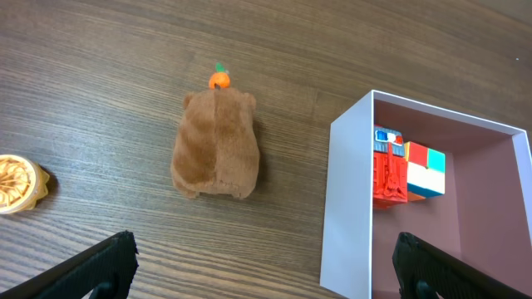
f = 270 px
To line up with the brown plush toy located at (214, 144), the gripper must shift left.
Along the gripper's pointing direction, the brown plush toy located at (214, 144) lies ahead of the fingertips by 0.125 metres.
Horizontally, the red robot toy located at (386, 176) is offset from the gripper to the right.
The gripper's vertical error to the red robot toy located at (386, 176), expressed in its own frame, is 0.066 metres down.
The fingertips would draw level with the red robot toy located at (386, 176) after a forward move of 0.154 metres.
